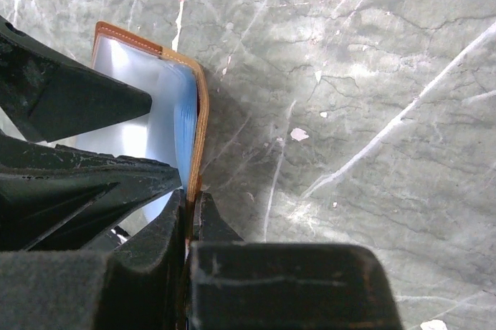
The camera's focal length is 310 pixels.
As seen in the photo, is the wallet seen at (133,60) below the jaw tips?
No.
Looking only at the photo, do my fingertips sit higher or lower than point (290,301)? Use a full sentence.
The fingertips are higher in the photo.
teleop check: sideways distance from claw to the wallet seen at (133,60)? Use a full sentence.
Lining my fingers up with the wallet seen at (133,60) takes a sideways move of 4.0 centimeters left.
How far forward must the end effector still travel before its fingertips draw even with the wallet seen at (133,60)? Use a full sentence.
Counting only the direction the gripper points, the wallet seen at (133,60) is ahead of the jaw tips by 8.6 centimeters.
